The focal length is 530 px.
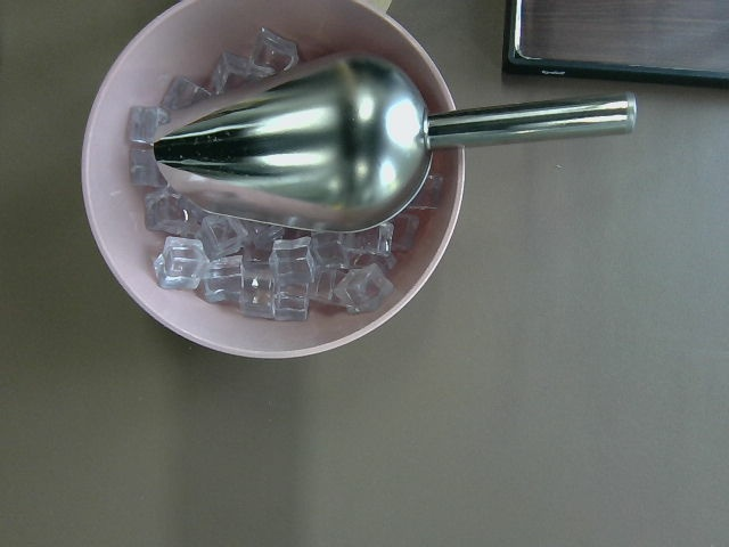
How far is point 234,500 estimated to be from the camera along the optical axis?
0.367m

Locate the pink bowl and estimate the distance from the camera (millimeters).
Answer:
[138,266], 293 millimeters

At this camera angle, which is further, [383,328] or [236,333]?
[383,328]

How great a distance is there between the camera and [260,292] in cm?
31.9

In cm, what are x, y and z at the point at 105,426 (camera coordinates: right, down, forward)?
(-18.2, 10.9, 36.8)

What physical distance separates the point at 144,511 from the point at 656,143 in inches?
17.49

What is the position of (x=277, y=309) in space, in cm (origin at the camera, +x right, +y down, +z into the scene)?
(-5.4, 2.3, 32.2)

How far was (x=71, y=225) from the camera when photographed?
1.223 ft

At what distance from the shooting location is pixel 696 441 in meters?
0.367

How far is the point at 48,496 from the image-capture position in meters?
0.367

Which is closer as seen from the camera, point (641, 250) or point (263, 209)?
point (263, 209)

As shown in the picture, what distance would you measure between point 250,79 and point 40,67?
0.586 ft

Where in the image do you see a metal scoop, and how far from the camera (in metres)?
[309, 141], 0.263 metres

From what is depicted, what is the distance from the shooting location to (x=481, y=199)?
0.373 metres

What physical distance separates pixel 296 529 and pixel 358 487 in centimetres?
5.2

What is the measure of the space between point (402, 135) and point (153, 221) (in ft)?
0.528

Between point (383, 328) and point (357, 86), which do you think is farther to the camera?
point (383, 328)

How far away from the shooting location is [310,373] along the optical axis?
0.369m

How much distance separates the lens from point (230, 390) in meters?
0.369
